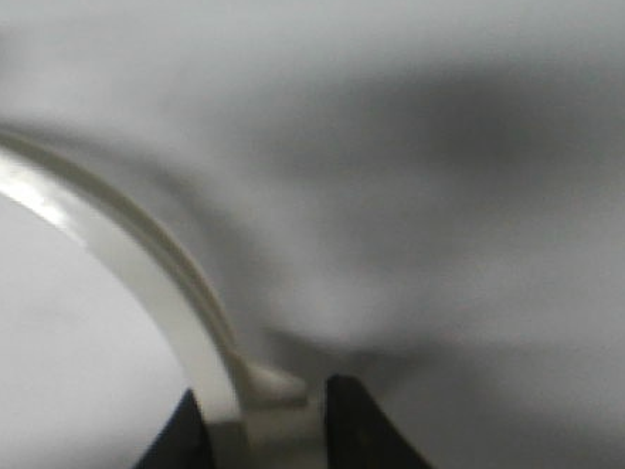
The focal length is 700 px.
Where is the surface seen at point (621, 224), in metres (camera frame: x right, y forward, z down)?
(0.055, 0.131, -0.002)

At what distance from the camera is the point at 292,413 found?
10.5 centimetres

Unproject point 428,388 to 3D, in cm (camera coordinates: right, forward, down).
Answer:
(2.2, 13.2, 2.9)

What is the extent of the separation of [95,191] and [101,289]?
0.037 m

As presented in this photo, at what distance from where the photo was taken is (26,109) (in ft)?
0.412

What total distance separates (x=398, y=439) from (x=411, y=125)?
59 millimetres

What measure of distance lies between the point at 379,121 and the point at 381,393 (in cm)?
5.1

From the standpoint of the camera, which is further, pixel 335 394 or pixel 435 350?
pixel 435 350

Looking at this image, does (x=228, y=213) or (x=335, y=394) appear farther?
(x=228, y=213)

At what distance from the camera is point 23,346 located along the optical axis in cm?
13.0

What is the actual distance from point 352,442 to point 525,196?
0.061m

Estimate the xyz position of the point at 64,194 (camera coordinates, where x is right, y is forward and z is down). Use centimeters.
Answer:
(-3.4, 9.4, -0.5)

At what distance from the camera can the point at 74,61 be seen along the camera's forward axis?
0.411 feet

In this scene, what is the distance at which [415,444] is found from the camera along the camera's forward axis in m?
0.133

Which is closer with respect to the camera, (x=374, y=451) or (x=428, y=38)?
(x=374, y=451)

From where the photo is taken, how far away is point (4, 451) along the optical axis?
0.131 meters

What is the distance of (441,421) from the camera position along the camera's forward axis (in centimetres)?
13.3

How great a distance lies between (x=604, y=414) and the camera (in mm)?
133

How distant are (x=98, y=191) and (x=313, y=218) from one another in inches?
1.71

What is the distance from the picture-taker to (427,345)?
0.131m

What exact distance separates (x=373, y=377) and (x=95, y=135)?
0.224 feet
